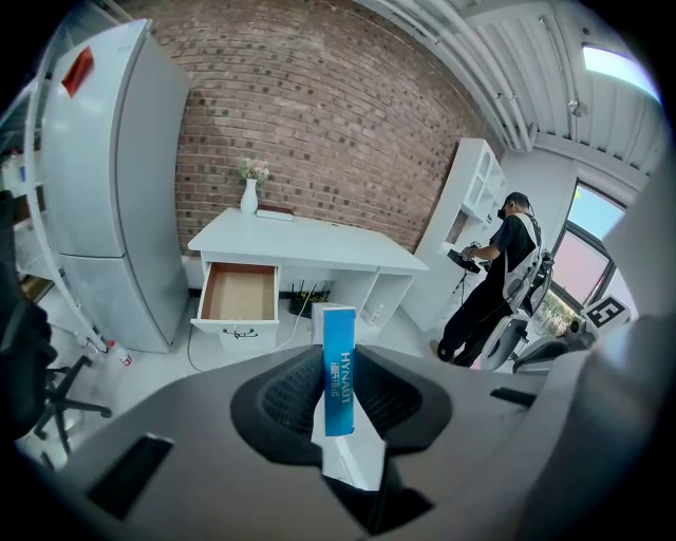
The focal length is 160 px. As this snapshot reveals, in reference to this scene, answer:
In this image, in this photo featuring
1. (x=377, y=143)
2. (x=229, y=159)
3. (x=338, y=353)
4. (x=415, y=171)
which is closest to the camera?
(x=338, y=353)

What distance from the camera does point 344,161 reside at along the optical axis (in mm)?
1053

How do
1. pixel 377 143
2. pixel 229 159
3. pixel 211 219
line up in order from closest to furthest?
1. pixel 229 159
2. pixel 211 219
3. pixel 377 143

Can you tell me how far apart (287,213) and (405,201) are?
1.13 m

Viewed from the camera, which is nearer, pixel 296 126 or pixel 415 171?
pixel 296 126

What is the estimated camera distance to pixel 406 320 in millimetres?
1674

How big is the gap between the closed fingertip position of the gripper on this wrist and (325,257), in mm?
600

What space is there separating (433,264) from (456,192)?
0.78 meters

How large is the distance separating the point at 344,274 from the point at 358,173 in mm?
802

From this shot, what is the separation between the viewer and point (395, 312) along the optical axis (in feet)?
5.79

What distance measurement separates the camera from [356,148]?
102.5 centimetres

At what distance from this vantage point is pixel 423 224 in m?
1.69

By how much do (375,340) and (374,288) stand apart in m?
0.47

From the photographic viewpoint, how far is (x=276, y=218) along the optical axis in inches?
36.78

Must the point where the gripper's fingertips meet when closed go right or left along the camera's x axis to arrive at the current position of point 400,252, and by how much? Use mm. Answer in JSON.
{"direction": "right", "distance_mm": 454}

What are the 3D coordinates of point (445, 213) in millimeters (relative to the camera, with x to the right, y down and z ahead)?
(1119, -568, 1437)

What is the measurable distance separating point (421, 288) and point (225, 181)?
2026mm

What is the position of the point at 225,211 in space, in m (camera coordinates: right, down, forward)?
(-0.689, -0.351, 0.845)

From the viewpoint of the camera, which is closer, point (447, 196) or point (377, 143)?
point (377, 143)

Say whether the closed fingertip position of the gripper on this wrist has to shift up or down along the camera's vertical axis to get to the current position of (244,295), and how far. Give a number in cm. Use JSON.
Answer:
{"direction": "down", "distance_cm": 7.3}

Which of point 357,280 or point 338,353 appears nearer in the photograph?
point 338,353

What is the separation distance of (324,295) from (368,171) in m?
1.17

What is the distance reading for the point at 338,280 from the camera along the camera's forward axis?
4.536 feet

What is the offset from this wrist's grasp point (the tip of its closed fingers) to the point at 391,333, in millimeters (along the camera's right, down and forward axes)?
(516, 575, 1341)

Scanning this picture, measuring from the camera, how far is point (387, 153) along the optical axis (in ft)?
3.67

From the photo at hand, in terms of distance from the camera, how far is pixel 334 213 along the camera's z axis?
1.25 meters

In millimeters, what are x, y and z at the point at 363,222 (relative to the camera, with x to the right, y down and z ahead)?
(238, -414, 1395)
